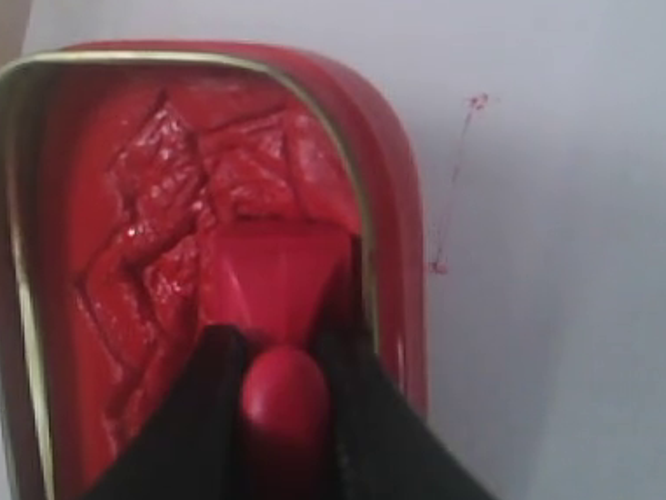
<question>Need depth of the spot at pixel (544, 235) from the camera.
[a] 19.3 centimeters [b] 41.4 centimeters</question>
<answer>a</answer>
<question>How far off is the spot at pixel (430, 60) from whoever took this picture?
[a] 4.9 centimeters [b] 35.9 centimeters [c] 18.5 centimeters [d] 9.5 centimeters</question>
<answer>c</answer>
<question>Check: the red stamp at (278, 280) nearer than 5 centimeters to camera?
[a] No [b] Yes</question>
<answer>a</answer>
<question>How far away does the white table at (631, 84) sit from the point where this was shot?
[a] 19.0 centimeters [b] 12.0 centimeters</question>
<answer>a</answer>
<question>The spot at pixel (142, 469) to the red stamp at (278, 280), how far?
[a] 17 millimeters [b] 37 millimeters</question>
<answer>b</answer>
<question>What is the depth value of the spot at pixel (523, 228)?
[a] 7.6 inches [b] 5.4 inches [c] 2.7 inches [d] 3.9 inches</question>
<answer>a</answer>
